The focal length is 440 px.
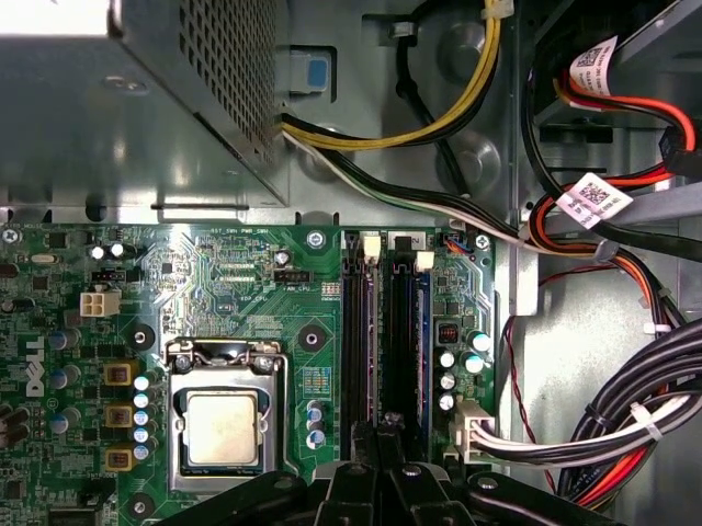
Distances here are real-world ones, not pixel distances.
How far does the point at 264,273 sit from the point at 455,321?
0.09 metres

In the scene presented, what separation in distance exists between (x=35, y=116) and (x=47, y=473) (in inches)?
7.11

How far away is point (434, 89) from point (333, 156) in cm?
6.3

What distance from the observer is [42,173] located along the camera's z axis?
128mm

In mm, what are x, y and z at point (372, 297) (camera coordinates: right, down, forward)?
(10, 12, 185)

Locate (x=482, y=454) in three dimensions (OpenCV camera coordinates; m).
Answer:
(0.052, 0.072, 0.169)

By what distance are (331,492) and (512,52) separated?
0.20 m

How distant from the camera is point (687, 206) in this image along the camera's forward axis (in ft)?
0.32

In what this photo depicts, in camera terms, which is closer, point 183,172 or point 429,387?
point 183,172

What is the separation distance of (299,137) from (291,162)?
0.089ft

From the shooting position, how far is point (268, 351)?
0.19m

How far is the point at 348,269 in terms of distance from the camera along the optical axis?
7.41 inches

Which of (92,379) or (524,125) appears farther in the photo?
(92,379)

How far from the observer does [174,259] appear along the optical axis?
0.19 metres

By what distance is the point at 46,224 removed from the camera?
0.621 feet

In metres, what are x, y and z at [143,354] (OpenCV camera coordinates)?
(-0.091, 0.038, 0.190)

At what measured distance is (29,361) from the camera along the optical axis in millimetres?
189

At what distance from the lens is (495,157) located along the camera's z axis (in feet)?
0.66

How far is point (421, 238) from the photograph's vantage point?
0.624 feet

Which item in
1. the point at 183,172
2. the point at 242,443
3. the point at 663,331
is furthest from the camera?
the point at 242,443

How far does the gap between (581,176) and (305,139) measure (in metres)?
0.13

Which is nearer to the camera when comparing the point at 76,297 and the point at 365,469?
the point at 365,469

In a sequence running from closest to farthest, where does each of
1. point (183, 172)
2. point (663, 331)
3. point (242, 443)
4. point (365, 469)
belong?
point (365, 469), point (183, 172), point (663, 331), point (242, 443)
